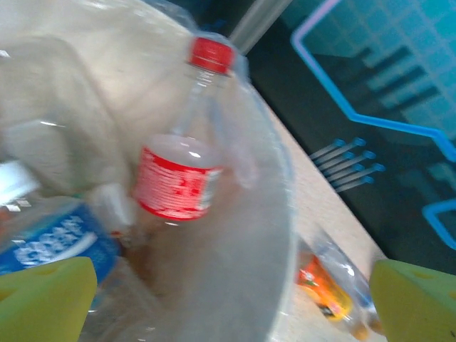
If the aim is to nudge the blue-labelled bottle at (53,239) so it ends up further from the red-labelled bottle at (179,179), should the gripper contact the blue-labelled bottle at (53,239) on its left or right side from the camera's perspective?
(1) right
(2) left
1
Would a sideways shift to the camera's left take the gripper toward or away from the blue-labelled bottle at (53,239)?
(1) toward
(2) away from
1
